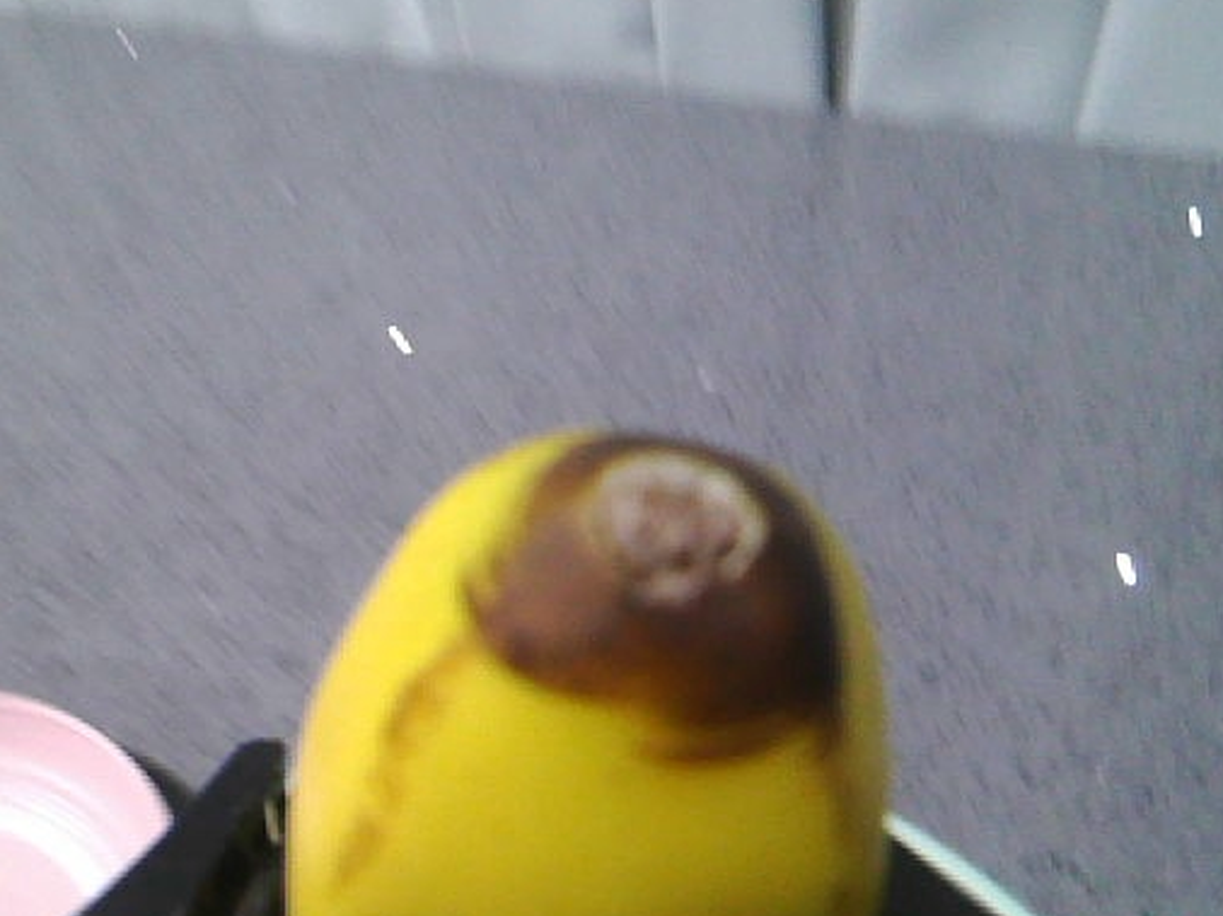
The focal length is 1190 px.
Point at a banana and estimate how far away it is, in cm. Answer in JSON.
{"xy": [588, 839], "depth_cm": 6.5}
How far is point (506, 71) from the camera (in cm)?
62.3
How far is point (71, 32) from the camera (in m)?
0.763
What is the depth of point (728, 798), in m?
0.066
